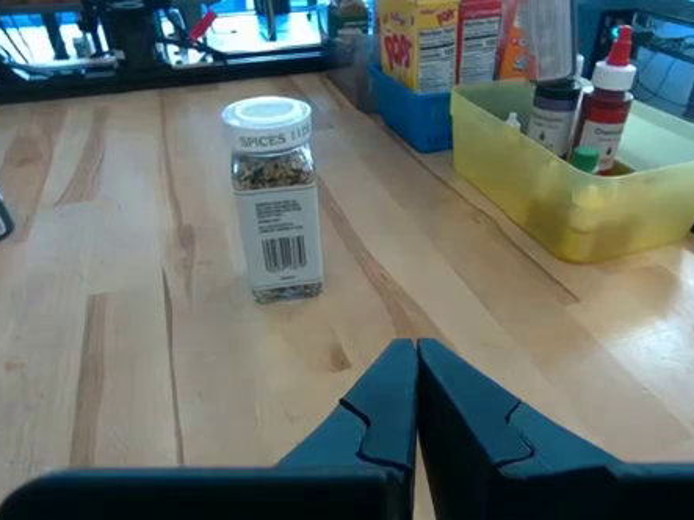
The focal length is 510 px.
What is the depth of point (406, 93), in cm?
45.1
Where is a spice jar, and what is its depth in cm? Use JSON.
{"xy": [270, 127], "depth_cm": 24.1}
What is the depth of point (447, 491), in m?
0.08
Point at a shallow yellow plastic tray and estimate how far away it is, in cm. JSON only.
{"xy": [596, 218], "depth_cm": 30.9}
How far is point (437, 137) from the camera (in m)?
0.47
